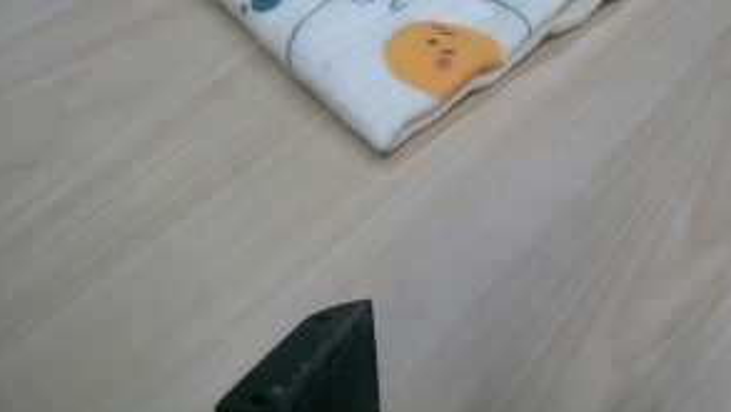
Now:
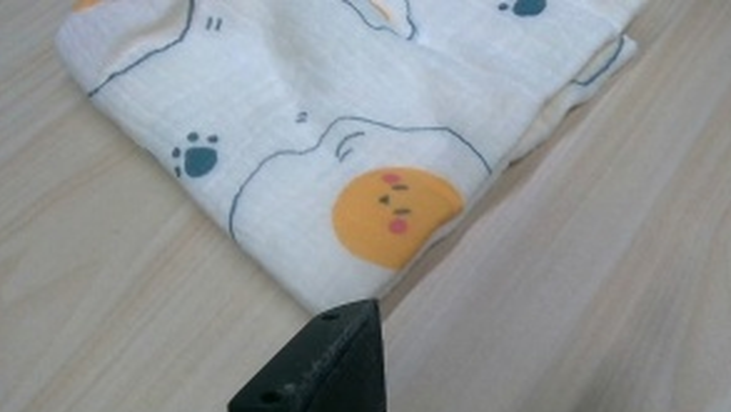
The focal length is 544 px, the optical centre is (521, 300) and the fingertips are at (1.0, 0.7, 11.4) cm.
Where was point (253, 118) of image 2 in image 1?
out of view
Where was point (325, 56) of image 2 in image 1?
out of view
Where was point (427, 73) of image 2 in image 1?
out of view
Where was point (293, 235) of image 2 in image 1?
[346, 60]
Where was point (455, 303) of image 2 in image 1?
[489, 142]
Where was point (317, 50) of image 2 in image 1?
out of view
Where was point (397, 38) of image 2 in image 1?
out of view
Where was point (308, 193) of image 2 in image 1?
[362, 31]
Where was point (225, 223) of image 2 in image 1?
[283, 50]
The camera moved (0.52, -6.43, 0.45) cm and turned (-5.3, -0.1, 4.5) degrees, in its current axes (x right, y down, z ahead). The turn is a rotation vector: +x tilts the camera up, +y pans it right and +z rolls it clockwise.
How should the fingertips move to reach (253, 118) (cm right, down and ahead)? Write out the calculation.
Same point in image 1: out of view, so can't triangulate
Estimated depth ~ 16.6 cm
Right of the camera = (x - centre x) * depth / focal length = (253 - 521) * 16.6 / 544 = -8.2 cm
Down from the camera = (y - centre y) * depth / focal length = (118 - 300) * 16.6 / 544 = -5.6 cm
From the fingertips = (right, down, depth) - fingertips = (-8.2, -5.6, 16.6) - (1.0, 0.7, 11.4) = (-9.2, -6.3, 5.2) cm
If I closed now, would that point be between the fingertips? no
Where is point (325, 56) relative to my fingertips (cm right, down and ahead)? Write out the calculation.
Same point in image 1: out of view, so can't triangulate
Estimated depth ~ 17.3 cm
Right of the camera = (x - centre x) * depth / focal length = (325 - 521) * 17.3 / 544 = -6.2 cm
Down from the camera = (y - centre y) * depth / focal length = (56 - 300) * 17.3 / 544 = -7.8 cm
From the fingertips = (right, down, depth) - fingertips = (-6.2, -7.8, 17.3) - (1.0, 0.7, 11.4) = (-7.2, -8.5, 5.9) cm
If I closed now, would that point be between the fingertips? no
